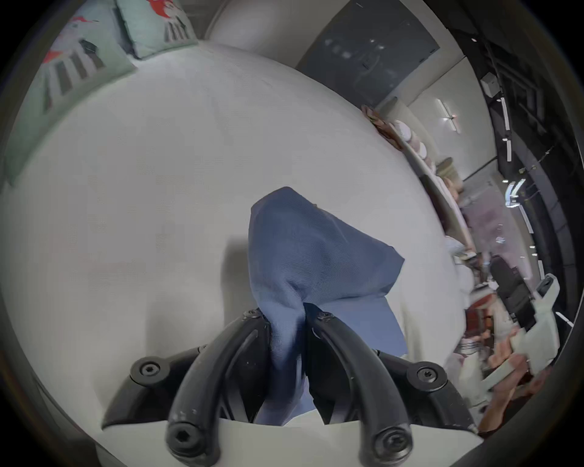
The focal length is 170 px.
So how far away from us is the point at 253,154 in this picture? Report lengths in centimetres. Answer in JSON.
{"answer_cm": 23.0}

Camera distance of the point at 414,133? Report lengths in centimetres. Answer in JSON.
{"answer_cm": 215.3}

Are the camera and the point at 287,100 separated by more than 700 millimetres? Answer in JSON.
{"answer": false}

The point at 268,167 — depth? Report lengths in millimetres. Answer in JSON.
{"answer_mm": 233}

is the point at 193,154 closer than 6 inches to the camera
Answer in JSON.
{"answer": false}

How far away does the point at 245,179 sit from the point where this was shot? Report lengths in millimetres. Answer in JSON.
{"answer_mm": 204}

